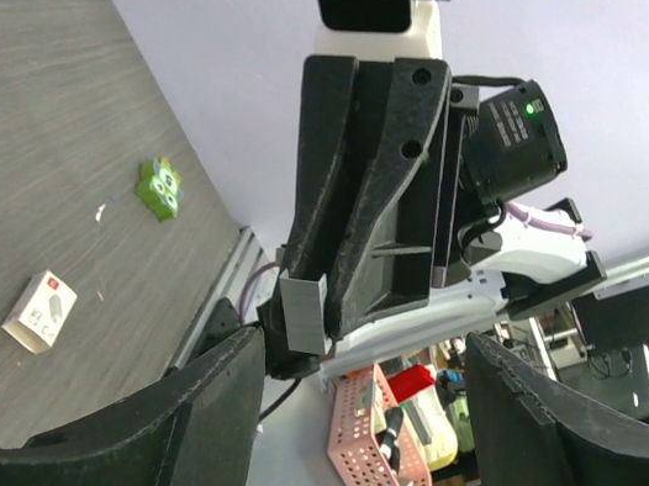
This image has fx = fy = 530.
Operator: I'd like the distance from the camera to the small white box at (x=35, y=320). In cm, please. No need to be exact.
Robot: 36 cm
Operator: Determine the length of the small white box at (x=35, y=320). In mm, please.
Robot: 54 mm
